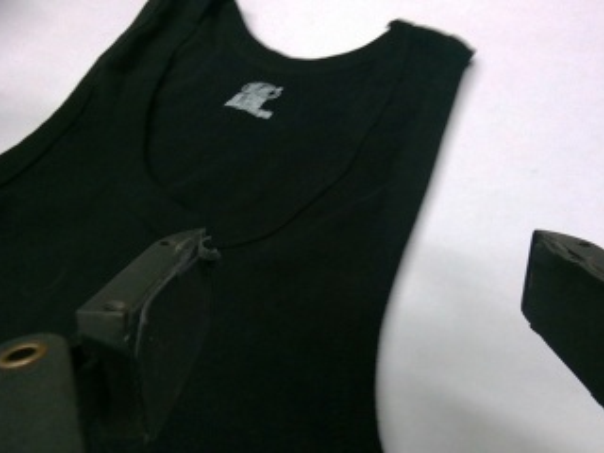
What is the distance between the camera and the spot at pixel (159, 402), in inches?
3 in.
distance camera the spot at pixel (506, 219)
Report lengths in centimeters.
17 cm.
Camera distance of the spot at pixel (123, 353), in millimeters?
64 mm.
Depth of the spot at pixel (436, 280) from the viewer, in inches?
6 in.
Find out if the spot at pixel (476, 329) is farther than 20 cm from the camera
Nope.
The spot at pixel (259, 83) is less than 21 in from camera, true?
Yep.
